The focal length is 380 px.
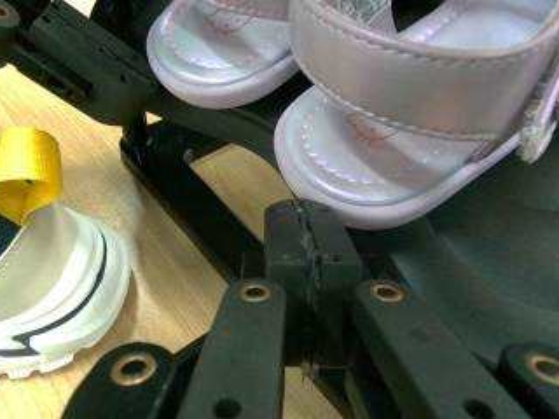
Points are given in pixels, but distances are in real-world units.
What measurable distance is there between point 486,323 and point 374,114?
6.6 centimetres

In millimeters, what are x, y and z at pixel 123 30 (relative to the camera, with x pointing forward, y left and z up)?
(174, 73, 84)

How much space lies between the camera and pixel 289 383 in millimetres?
188

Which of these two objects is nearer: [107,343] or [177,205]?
[107,343]

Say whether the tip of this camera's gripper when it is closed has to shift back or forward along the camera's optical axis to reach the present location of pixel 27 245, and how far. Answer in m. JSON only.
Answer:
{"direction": "forward", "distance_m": 0.027}

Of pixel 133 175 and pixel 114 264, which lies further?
pixel 133 175

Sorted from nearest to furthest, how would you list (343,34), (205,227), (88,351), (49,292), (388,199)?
1. (343,34)
2. (388,199)
3. (49,292)
4. (88,351)
5. (205,227)

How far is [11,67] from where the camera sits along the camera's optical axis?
307 millimetres

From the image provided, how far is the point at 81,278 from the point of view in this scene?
16.4 cm

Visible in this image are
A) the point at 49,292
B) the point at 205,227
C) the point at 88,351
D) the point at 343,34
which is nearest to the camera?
the point at 343,34

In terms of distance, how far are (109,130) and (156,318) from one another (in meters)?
0.15

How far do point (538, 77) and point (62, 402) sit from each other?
208mm

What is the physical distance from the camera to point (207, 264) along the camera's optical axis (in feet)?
0.73

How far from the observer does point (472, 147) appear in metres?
0.10

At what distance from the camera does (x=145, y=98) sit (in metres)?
0.14

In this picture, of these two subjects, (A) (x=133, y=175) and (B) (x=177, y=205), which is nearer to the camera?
(B) (x=177, y=205)

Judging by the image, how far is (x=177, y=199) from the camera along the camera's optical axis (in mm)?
234

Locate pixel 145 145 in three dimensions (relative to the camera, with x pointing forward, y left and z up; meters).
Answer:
(0.256, 0.092, 0.044)

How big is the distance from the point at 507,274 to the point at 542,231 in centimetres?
1.7

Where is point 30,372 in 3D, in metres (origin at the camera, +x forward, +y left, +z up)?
(0.169, 0.114, -0.075)

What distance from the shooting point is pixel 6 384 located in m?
0.17

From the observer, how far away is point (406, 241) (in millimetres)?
113

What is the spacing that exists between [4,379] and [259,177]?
18.3 centimetres

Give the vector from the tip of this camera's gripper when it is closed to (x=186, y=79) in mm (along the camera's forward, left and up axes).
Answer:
(12, 35, 50)

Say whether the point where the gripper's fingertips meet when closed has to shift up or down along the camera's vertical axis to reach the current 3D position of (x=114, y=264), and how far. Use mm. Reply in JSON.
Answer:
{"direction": "down", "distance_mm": 21}

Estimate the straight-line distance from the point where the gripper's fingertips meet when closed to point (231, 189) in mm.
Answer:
154

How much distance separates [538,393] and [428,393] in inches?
0.61
